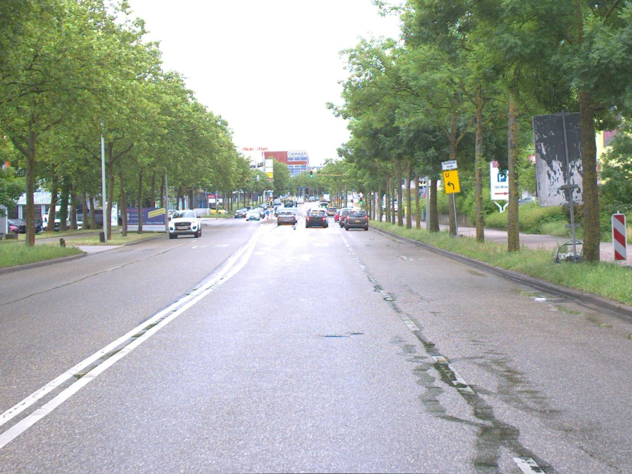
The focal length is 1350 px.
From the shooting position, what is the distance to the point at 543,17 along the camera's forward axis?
25.5 meters

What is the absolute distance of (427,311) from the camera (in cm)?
2037

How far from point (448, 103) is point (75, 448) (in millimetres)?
48262

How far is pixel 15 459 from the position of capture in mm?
8211

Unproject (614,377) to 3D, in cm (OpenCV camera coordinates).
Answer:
(274, 129, 1242)

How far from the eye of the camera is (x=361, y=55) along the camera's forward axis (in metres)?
53.7

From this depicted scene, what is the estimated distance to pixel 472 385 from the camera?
38.8 feet

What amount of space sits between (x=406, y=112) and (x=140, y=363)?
169 ft

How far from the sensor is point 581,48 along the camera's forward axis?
25.2m

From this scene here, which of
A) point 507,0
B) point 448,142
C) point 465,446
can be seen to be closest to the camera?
point 465,446

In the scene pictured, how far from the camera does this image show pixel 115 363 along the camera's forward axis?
13.4 meters

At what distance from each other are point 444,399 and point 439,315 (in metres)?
9.03

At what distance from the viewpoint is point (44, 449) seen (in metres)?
8.56

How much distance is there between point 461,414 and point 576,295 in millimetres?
14962

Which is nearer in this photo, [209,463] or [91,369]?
[209,463]

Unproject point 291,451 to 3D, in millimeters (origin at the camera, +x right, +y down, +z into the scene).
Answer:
(-156, 1341, 8517)

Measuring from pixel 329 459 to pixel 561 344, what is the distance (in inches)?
313

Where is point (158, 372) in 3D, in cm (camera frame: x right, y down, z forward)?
(-146, 125, 1259)

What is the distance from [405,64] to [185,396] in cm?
4361

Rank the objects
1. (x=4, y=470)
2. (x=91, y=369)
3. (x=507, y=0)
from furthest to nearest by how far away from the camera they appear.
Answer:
(x=507, y=0) → (x=91, y=369) → (x=4, y=470)

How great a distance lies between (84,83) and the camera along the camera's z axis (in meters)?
42.7

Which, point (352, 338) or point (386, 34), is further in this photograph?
point (386, 34)

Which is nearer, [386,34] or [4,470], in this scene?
[4,470]
